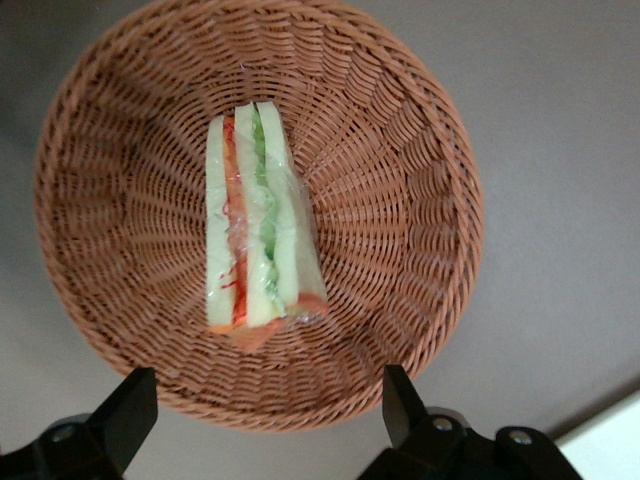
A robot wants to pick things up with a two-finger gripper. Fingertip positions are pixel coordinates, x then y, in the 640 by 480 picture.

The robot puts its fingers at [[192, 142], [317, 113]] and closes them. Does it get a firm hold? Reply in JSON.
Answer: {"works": false, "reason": "off_balance"}

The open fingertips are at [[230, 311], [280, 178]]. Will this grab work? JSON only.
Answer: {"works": false, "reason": "slips"}

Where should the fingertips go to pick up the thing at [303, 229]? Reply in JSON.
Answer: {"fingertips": [[185, 262], [327, 233]]}

